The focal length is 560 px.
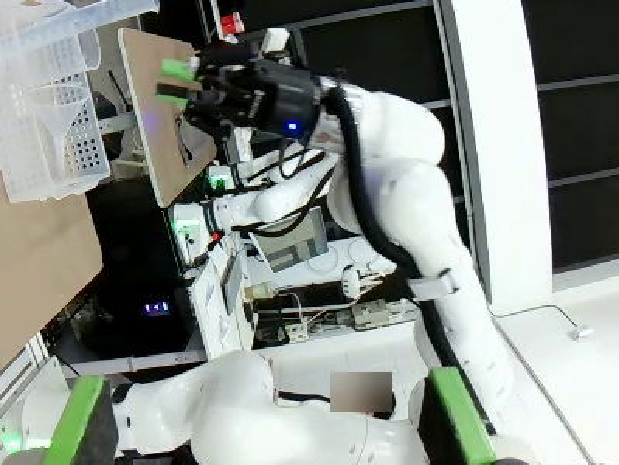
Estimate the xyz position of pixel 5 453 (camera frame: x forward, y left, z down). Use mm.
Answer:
(700, 445, 331)

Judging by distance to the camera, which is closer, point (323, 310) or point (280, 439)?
point (280, 439)

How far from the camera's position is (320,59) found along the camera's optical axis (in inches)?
190.48

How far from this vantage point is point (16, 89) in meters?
0.619

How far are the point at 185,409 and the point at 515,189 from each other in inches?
172.58

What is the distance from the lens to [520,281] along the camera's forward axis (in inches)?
192.13

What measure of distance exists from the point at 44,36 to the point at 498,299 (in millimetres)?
4822

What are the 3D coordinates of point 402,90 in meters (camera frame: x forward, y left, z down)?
(4.880, -0.844, -1.267)

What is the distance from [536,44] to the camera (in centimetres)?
435.2

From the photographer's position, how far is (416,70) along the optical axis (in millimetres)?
4812

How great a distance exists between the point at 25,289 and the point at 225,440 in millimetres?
327

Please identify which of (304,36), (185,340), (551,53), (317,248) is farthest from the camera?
(304,36)

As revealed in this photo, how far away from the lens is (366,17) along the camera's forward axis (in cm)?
470.7

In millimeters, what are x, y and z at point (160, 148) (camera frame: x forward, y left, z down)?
(1836, 502, -287)

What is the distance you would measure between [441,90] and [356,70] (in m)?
0.787

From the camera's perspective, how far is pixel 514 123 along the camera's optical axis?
448.5 cm

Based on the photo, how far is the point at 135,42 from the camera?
1747 millimetres

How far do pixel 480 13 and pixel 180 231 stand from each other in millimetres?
3507

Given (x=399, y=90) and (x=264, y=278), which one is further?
(x=399, y=90)

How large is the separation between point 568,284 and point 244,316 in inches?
139.07

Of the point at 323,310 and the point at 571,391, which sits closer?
the point at 571,391

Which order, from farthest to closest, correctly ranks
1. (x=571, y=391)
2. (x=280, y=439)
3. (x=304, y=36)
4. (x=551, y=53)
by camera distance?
(x=304, y=36) > (x=551, y=53) > (x=571, y=391) > (x=280, y=439)

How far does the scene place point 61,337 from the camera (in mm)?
2358
